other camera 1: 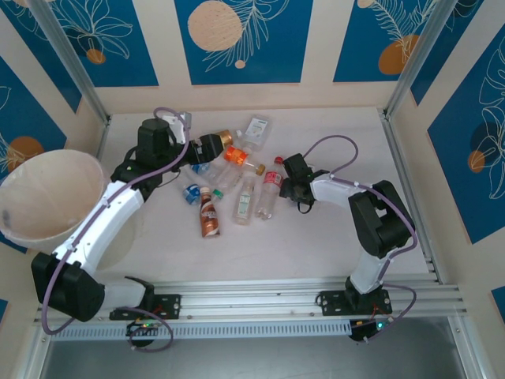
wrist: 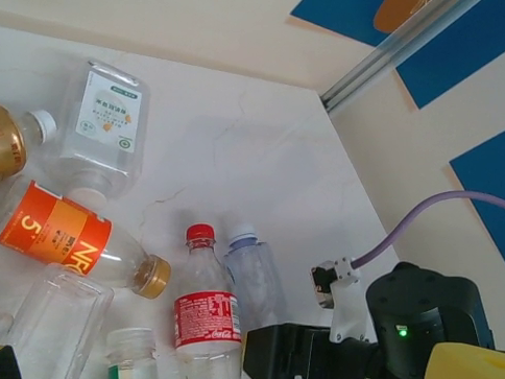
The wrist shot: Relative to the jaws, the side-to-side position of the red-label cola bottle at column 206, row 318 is 1.1 cm left.
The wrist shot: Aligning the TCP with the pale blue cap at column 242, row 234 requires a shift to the right.
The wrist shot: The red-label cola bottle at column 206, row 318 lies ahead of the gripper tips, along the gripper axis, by 22.5 cm.
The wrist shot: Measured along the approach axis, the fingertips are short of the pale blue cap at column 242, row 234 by 35.3 cm.
